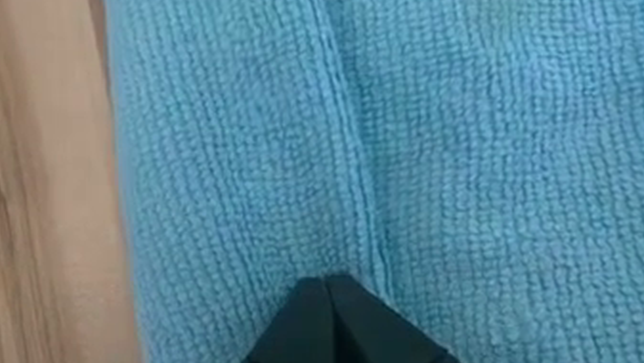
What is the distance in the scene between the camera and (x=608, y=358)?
0.109m

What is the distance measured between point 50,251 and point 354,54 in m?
0.067

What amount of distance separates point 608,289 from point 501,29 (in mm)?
51

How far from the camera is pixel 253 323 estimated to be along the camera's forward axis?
10.2 centimetres

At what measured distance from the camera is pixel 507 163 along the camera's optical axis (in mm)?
116

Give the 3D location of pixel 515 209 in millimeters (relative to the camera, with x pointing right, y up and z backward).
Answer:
(34, -5, -114)

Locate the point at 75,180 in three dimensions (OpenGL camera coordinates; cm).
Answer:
(-4.4, 0.0, -10.7)

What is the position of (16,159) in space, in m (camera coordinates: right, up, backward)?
(-0.055, 0.004, -0.106)

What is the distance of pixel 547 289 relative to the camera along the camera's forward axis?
0.111 metres

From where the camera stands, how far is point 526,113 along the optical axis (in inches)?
4.64

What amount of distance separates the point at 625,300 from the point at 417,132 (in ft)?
0.150

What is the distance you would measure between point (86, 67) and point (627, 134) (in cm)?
9.9

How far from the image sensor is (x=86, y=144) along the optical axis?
0.356ft

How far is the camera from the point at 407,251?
113 millimetres

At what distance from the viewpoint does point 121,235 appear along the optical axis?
4.18 inches

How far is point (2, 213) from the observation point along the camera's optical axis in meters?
0.105

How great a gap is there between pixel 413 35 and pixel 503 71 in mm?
18
